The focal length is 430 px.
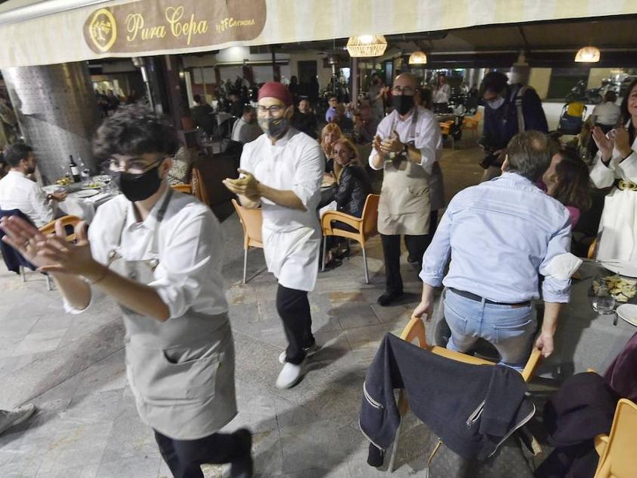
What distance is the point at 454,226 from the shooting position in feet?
7.28

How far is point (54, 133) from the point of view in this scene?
6456mm

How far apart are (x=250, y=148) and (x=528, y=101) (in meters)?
3.45

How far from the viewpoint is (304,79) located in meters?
19.7

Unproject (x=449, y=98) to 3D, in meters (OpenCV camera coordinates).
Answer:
(5.23, -5.54, 16.85)

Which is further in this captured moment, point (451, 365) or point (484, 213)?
point (484, 213)

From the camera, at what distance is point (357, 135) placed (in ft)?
36.6

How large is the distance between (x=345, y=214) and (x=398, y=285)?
3.38ft

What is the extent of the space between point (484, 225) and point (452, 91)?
757 inches

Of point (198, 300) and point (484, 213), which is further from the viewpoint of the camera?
point (484, 213)

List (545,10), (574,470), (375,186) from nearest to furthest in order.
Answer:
(545,10)
(574,470)
(375,186)

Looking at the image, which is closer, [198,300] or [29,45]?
[198,300]

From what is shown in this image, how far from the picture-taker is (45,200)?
4.25 meters

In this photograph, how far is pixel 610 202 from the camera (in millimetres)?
2930

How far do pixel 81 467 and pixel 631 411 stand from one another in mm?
2837

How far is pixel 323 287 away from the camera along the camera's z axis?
457 cm

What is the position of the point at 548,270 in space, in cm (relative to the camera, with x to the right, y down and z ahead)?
(111, 15, 199)

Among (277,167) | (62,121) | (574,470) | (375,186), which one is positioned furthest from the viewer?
(375,186)

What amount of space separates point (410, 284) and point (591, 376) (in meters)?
2.73

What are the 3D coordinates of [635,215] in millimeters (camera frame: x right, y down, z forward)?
(2166, -159, 2804)

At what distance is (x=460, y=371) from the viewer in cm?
163

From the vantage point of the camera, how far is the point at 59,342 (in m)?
3.85

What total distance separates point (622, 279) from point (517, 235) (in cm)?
95
